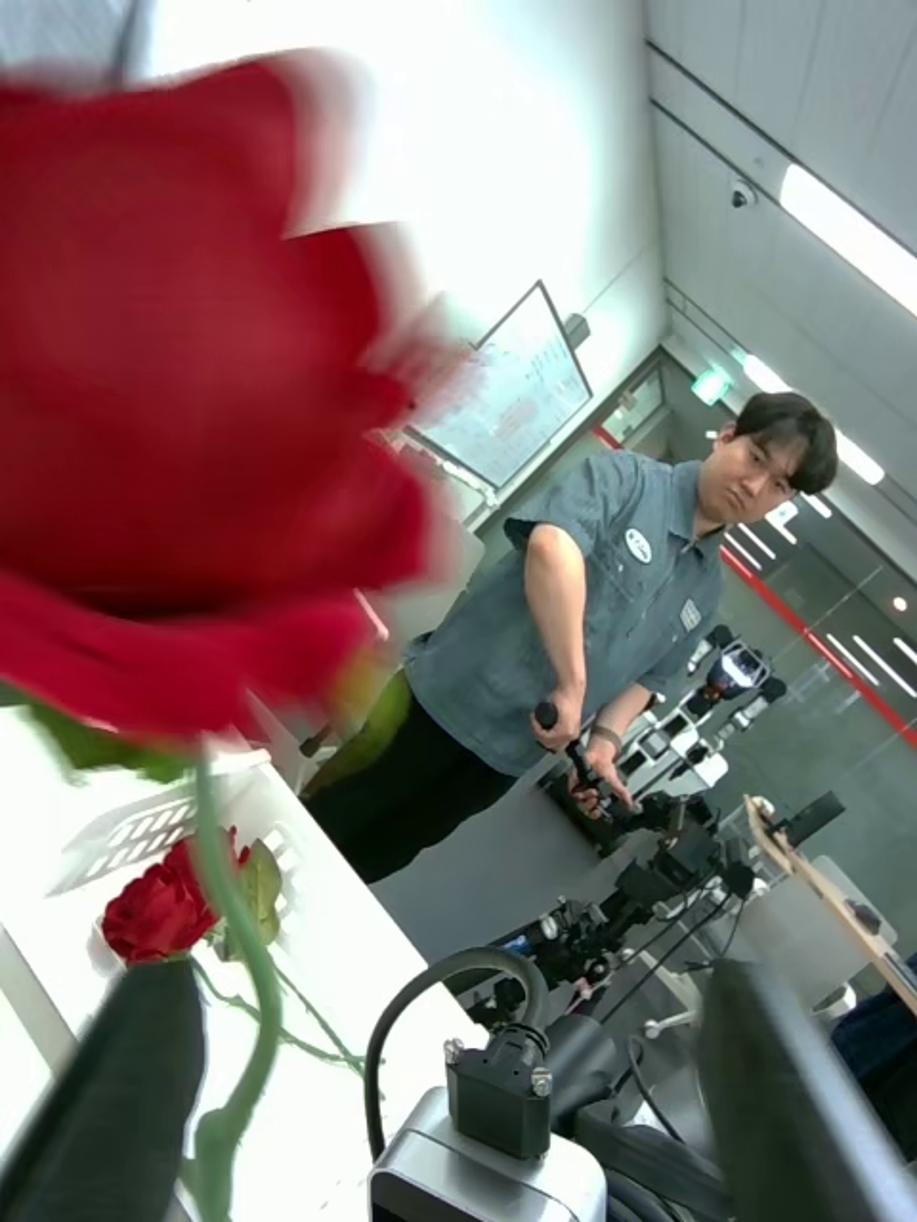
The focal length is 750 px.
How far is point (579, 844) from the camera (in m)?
4.238
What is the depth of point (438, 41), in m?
2.469
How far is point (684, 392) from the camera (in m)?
5.932
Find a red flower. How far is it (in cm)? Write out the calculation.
Location: (170, 905)
Edge pixels: (115, 952), (197, 883)
Size in pixels = √((197 − 115)² + (952 − 883)²) = 107 px
Physical size ≈ 9.6 cm
Distance = focal length × physical size / size in pixels = 750 × 9.6 / 107 = 67.3 cm
